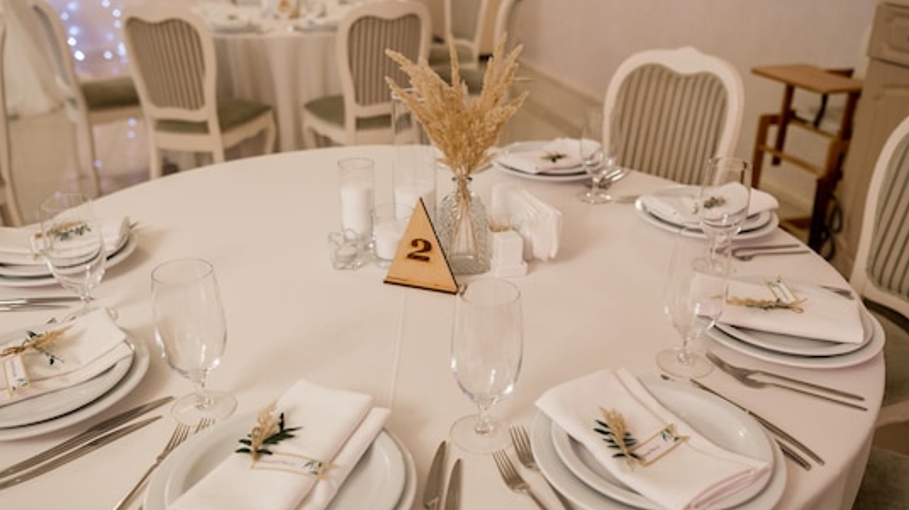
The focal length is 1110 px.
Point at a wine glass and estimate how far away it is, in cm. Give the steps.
Position in the image: (485, 358)
Endpoints: (479, 453), (490, 278)
Span in pixels = √((490 - 479)² + (453 - 278)²) = 175 px
True span ≈ 18.5 cm
Depth = focal length · true span / span in pixels = 1110 · 18.5 / 175 = 117.3 cm
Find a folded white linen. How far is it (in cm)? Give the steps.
Position in the image: (645, 421)
Endpoints: (552, 388), (736, 492)
Span in pixels = √((736 - 552)² + (492 - 388)²) = 211 px
True span ≈ 21.9 cm
Depth = focal length · true span / span in pixels = 1110 · 21.9 / 211 = 115.2 cm
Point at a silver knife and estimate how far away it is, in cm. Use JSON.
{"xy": [80, 437], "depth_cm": 124.6}
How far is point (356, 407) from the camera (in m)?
1.211
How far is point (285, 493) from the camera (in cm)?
109.4
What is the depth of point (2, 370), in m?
1.307
